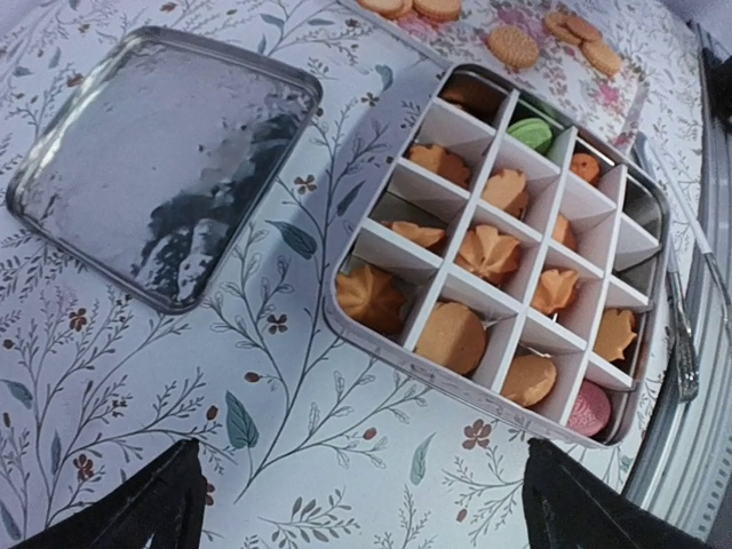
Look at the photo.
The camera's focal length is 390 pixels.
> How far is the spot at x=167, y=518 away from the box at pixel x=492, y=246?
approximately 0.187 m
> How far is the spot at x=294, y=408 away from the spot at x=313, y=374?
approximately 0.022 m
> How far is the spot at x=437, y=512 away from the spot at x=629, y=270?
approximately 0.207 m
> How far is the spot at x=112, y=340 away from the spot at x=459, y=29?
approximately 0.358 m
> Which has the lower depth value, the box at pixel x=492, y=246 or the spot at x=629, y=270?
the box at pixel x=492, y=246
